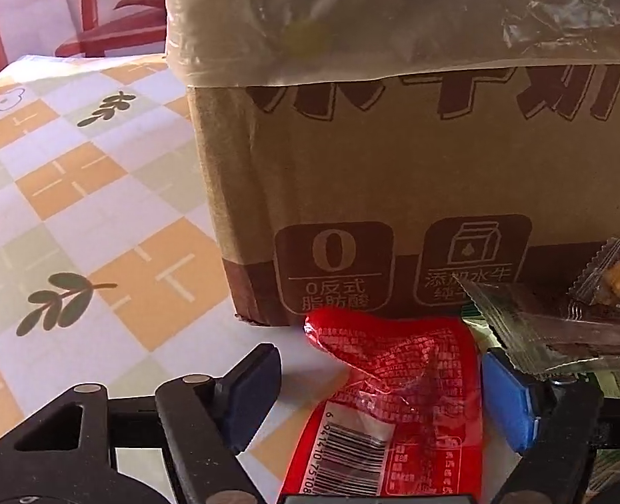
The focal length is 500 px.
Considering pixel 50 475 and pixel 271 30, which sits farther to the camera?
pixel 271 30

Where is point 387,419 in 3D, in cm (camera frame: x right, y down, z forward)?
(2.3, 5.1, 14.4)

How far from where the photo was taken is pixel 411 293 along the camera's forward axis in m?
0.16

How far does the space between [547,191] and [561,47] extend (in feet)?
0.16

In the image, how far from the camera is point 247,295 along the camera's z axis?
16.3 centimetres

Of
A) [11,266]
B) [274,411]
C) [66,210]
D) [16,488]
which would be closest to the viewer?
[16,488]

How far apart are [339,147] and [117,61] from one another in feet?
1.11

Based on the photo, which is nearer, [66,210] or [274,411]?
[274,411]

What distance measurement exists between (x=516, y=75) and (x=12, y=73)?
0.47 metres

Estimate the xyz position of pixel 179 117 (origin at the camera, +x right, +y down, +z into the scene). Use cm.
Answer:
(-8.2, -8.3, 29.5)

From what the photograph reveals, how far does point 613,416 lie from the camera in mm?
81

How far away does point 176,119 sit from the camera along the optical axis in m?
0.29

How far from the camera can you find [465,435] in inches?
5.48

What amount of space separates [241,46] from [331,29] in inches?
0.78

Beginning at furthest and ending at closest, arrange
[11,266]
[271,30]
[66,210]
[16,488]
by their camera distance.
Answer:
[66,210] → [11,266] → [271,30] → [16,488]

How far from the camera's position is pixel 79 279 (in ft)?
0.67

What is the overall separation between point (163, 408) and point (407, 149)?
8.4 cm

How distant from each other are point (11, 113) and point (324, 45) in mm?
336

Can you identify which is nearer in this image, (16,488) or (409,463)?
(16,488)

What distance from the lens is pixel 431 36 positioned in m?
0.10

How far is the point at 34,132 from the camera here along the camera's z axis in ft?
0.98

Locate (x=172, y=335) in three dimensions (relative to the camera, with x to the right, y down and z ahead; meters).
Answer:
(-0.052, 0.031, 0.181)

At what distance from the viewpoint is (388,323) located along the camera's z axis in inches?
6.59
